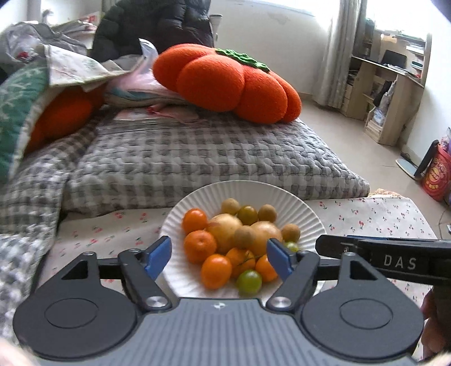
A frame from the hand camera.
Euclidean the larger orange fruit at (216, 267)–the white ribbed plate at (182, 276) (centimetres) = 4.0
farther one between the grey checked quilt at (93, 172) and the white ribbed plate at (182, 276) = grey checked quilt
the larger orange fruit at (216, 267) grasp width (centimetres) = 3.2
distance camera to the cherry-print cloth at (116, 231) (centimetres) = 28.6
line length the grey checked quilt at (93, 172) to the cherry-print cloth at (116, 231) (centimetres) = 10.6
